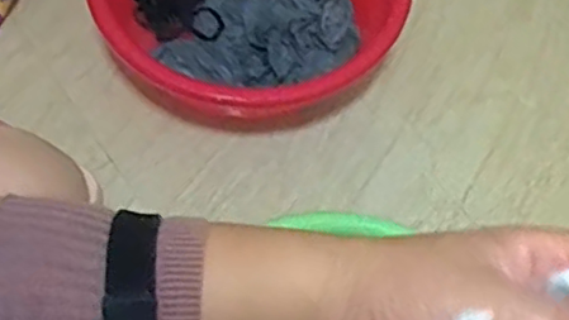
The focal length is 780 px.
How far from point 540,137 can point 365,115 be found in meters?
0.203

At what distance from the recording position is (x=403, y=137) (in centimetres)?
92.4

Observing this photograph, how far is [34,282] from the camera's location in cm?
30.3

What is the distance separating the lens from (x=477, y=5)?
1036mm

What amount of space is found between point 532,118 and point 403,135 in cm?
15.8

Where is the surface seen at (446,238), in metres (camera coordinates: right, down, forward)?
(0.066, 0.032, 0.328)

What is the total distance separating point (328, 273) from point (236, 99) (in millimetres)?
504

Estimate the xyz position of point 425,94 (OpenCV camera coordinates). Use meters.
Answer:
(0.170, -0.081, 0.960)

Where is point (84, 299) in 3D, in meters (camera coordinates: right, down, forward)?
(-0.080, 0.055, 0.307)

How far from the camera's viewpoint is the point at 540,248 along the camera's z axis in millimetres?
323

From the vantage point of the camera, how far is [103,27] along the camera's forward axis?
0.874 m

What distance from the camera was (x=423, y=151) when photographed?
0.913 metres

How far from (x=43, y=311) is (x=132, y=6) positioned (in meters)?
0.715

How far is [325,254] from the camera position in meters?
0.331

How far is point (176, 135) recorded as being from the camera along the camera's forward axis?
917 mm

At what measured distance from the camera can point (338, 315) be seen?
0.321m
